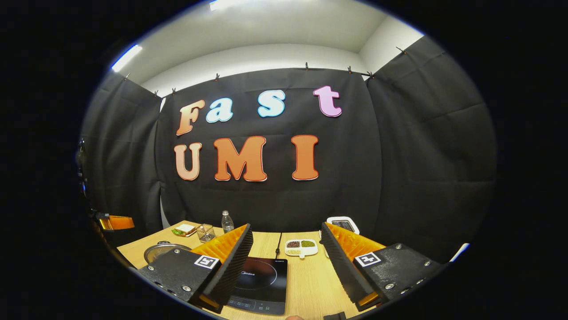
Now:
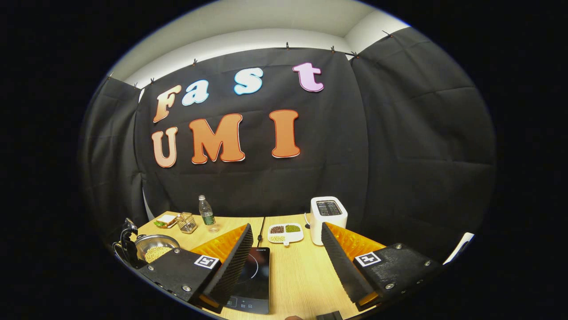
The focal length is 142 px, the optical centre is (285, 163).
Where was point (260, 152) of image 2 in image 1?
[281, 174]
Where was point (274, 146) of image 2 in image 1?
[295, 169]
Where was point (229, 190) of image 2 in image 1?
[250, 207]
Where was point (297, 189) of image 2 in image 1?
[314, 209]
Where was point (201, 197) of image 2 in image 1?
[225, 212]
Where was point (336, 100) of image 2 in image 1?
[353, 125]
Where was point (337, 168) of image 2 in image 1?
[351, 190]
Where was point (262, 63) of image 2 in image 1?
[283, 85]
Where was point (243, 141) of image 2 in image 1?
[266, 163]
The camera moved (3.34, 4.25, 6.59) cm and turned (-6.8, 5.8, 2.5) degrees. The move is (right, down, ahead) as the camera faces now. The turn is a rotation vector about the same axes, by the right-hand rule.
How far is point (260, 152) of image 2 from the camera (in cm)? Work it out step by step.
Match in image 1: (281, 174)
Lens distortion: small
Corrected for the turn = (281, 174) rotated by (6.8, -5.8, -2.5) degrees = (267, 158)
Parallax in x = 267 - 260 = 7 px, too small to triangulate
Depth by eye: about 77.3 cm
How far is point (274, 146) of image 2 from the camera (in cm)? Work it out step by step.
Match in image 1: (295, 169)
Lens distortion: small
Corrected for the turn = (295, 169) rotated by (6.8, -5.8, -2.5) degrees = (280, 152)
Parallax in x = 280 - 274 = 6 px, too small to triangulate
Depth by eye: about 77.7 cm
